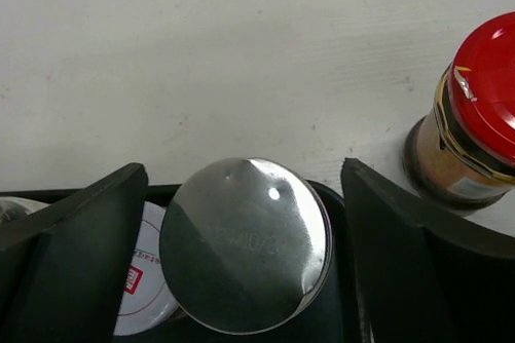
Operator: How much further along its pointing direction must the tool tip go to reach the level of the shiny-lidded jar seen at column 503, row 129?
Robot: 0.3 inches
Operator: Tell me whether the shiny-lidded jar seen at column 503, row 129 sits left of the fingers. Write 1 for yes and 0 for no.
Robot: 0
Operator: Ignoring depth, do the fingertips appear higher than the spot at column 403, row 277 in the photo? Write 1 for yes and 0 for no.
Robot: 1
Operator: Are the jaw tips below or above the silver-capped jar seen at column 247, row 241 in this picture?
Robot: above
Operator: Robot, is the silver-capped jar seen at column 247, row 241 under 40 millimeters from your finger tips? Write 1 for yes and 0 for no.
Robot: 1
